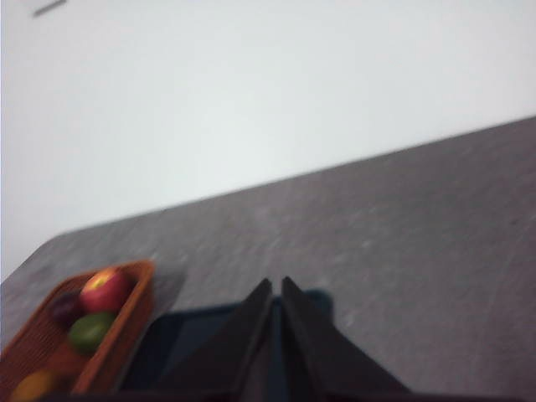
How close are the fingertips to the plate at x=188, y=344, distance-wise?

Approximately 418 millimeters

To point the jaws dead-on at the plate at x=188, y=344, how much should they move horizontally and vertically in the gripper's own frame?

112 millimeters to the left, 282 millimeters down

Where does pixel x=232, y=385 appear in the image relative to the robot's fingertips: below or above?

Below

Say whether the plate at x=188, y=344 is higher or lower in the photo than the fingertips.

Lower

